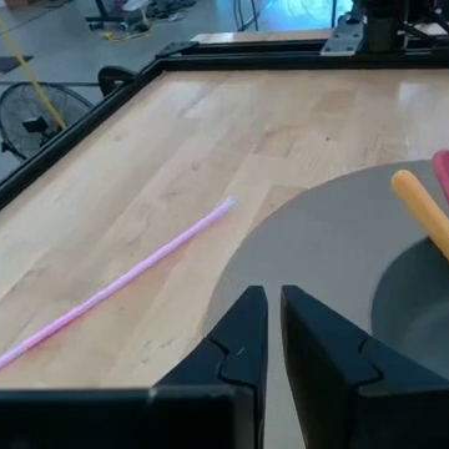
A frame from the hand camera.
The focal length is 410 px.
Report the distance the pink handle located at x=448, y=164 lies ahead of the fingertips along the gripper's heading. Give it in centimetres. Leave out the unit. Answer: 15.3
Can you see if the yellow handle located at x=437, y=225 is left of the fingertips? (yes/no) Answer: no
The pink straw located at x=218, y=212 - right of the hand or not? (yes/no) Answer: no
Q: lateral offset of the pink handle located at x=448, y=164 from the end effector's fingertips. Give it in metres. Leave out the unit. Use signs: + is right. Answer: +0.124
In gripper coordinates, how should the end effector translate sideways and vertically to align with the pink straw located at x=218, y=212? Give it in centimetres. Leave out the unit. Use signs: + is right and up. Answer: [-2.4, -6.4]
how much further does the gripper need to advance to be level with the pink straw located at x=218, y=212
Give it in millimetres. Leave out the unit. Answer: 278
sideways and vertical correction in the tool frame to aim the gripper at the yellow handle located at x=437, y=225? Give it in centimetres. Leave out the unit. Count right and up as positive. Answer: [+10.7, -2.1]
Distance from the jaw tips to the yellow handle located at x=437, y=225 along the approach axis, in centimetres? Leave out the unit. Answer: 12.2
